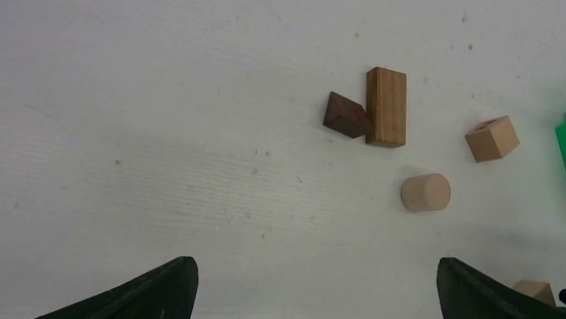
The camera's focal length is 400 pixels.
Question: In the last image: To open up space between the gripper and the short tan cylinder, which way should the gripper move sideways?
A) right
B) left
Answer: B

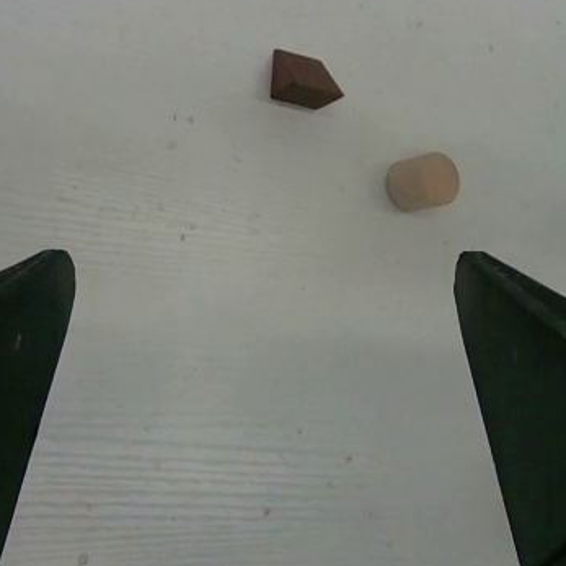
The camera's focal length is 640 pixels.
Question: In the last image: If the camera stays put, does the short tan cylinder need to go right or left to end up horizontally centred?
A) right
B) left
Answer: B

